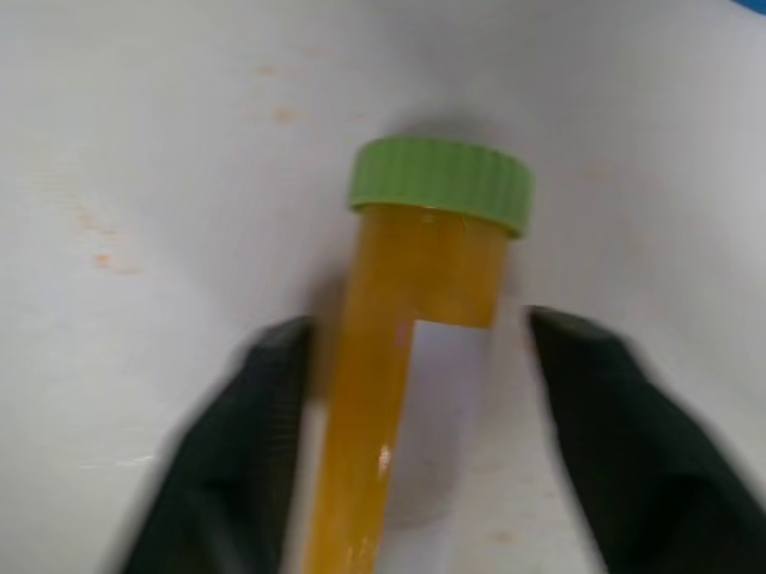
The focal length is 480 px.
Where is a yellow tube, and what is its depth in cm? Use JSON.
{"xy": [429, 263], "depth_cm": 8.5}
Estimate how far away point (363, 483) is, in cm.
8.9
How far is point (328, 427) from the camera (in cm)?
9.4
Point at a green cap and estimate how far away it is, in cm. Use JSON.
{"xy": [439, 173], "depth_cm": 8.2}
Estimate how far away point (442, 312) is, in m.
0.085
